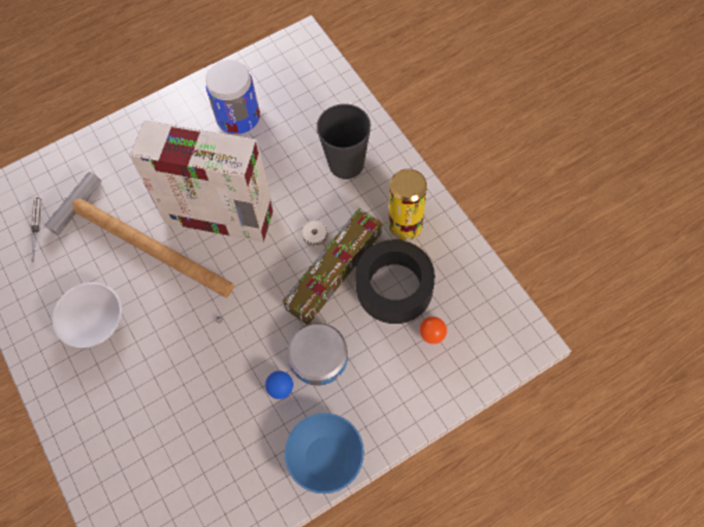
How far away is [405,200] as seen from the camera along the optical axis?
44.59 inches

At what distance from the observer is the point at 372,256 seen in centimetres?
119.0

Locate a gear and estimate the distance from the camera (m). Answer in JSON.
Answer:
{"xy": [317, 237], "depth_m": 1.245}

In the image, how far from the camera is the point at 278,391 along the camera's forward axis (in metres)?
1.125

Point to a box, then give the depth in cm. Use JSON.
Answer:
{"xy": [205, 180], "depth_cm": 110.6}

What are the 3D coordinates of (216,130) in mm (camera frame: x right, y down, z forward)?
(-228, -223, 1345)

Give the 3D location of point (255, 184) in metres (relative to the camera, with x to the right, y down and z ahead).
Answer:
(-0.137, -0.112, 1.135)

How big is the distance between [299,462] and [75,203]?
0.537m

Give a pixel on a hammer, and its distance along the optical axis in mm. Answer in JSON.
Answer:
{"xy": [131, 235], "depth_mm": 1241}

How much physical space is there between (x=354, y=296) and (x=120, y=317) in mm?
344

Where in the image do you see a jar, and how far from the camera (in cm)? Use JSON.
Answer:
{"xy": [233, 96], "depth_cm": 124.5}

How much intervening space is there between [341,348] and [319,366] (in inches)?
1.59

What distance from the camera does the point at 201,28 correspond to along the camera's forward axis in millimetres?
2553

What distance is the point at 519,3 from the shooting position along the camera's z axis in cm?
255.6

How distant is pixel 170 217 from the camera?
1249 millimetres

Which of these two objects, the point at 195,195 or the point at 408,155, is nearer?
the point at 195,195

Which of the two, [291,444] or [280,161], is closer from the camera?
[291,444]

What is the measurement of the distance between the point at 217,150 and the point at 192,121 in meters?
0.291

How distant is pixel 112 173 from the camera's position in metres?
1.317

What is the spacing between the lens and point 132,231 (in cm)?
124.4
